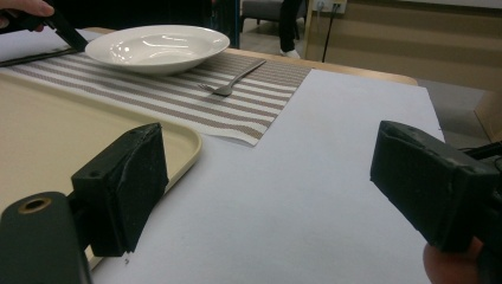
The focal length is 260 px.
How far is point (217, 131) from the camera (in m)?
0.27
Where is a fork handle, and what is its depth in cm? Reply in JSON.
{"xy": [258, 63], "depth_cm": 43.6}
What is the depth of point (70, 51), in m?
0.45
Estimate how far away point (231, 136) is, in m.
0.26
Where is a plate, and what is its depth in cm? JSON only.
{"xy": [152, 50], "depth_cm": 45.2}
